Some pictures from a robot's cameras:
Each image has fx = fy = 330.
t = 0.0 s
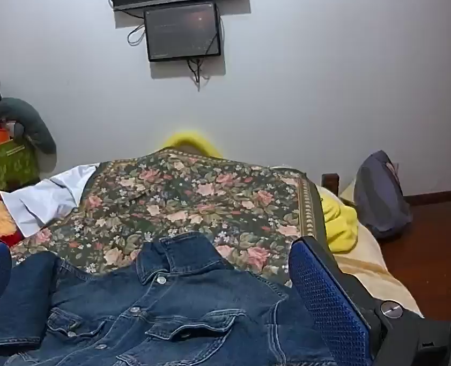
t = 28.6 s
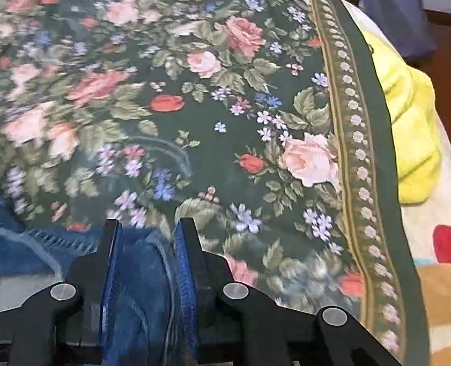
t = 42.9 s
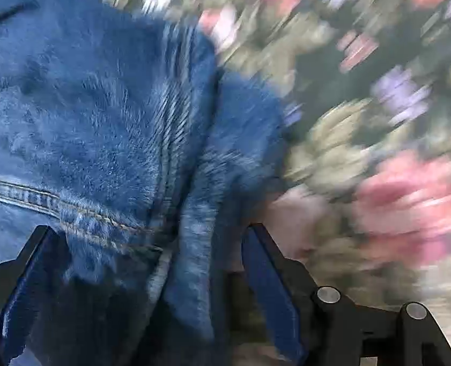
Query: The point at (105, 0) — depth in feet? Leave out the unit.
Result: 0.8
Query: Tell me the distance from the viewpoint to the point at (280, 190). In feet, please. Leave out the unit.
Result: 0.6
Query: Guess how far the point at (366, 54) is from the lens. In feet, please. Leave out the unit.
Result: 0.5
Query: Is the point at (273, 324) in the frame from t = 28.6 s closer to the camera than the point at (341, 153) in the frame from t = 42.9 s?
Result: Yes.
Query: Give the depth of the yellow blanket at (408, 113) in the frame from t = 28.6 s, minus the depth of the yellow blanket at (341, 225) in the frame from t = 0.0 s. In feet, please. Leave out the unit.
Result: -1.5
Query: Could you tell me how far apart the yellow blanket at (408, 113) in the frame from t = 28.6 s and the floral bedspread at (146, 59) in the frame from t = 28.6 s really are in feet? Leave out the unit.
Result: 0.9
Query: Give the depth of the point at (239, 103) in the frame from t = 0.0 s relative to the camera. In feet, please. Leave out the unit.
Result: 5.9
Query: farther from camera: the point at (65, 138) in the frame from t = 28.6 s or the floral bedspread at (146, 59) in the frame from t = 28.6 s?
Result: floral bedspread at (146, 59) in the frame from t = 28.6 s
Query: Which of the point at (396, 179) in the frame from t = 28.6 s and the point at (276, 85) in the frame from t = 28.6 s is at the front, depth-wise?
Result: point at (396, 179) in the frame from t = 28.6 s
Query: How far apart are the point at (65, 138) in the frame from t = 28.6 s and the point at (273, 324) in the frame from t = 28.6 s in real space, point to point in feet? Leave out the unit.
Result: 0.8
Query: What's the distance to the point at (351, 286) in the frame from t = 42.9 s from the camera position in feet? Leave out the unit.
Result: 0.5
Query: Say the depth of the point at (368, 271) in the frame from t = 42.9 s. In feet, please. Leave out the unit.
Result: 0.5
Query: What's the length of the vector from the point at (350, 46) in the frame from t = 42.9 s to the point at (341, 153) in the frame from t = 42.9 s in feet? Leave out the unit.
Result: 0.2
